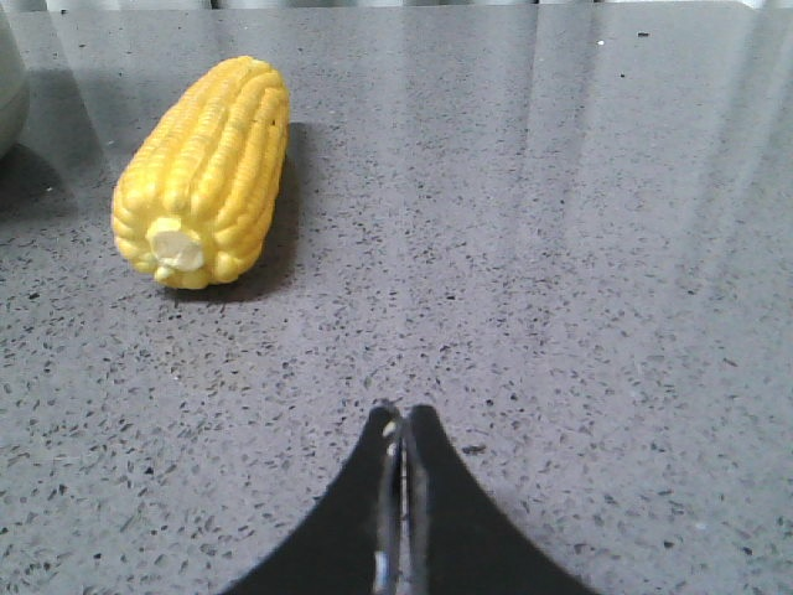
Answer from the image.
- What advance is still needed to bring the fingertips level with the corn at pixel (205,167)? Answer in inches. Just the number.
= 4.1
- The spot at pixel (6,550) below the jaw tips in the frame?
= yes
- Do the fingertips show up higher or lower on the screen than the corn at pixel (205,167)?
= lower
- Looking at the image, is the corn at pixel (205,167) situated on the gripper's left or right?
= left
